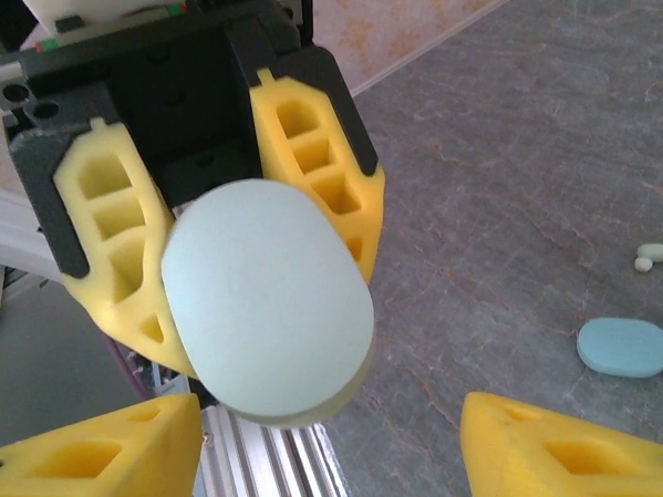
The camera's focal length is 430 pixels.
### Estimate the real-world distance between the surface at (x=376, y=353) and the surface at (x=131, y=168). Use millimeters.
I'd say 344 millimeters.

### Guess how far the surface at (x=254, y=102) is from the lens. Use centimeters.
The surface at (x=254, y=102) sits about 11 centimeters away.

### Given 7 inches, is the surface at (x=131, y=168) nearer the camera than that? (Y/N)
Y.

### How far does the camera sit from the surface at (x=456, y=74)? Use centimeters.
Roughly 58 centimeters from the viewpoint.

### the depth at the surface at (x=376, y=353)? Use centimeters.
41 centimeters.

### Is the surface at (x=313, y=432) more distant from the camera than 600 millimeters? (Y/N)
N.

